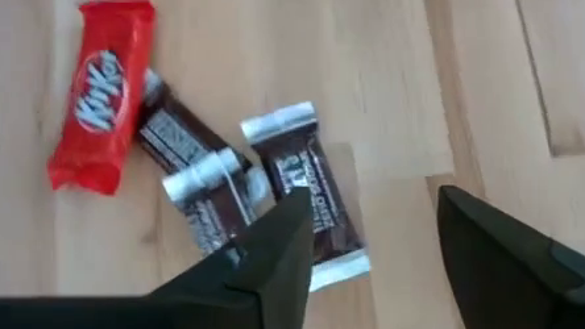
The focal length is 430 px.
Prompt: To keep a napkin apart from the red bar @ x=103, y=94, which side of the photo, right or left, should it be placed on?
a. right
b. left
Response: a.

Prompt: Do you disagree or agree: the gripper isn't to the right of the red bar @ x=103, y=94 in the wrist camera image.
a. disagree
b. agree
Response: a.

